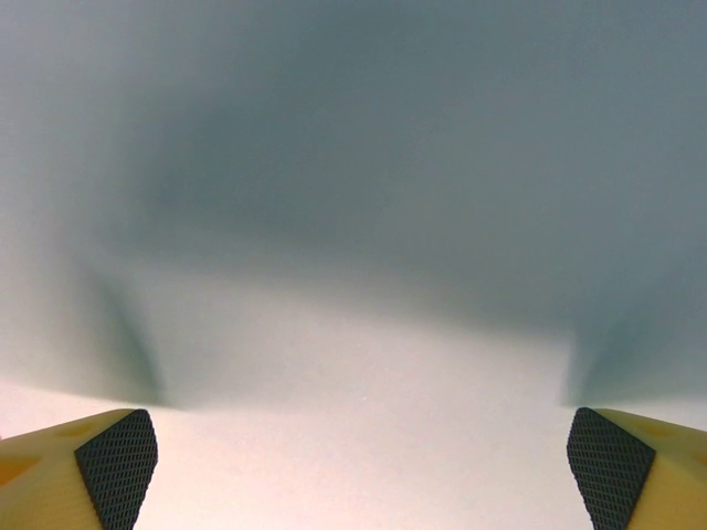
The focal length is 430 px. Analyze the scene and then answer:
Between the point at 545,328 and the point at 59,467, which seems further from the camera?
the point at 545,328

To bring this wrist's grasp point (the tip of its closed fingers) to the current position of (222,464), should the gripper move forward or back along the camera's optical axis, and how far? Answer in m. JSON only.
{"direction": "forward", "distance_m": 0.017}

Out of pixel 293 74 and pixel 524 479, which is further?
pixel 524 479

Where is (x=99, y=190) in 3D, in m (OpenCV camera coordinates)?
(-0.048, -0.015, 0.081)

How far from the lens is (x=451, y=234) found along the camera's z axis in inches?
3.30

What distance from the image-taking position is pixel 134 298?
0.09m

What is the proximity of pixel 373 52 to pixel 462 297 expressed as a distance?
0.05m

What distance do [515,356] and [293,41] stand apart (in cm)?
7.7

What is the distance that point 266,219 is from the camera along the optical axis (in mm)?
83

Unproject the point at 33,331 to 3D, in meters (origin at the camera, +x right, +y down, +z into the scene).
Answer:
(-0.071, 0.014, 0.094)

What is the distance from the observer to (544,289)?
89 millimetres

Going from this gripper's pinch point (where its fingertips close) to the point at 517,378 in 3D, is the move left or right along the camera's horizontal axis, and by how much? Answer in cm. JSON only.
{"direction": "right", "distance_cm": 3.6}

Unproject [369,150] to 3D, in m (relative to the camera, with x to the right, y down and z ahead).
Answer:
(0.003, -0.021, 0.078)

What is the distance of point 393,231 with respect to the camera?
0.275 ft

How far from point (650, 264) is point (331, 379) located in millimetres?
71

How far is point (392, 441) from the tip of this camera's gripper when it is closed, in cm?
1.7

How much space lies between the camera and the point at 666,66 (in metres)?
0.07

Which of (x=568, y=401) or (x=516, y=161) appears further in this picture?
(x=568, y=401)

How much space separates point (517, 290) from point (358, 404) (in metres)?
0.04

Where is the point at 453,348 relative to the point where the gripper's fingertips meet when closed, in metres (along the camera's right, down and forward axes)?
(0.020, -0.017, 0.002)

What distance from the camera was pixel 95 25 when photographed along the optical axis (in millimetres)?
70

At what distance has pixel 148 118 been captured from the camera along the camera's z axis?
0.08 meters

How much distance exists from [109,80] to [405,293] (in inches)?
2.61

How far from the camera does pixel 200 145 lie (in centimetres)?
7.7
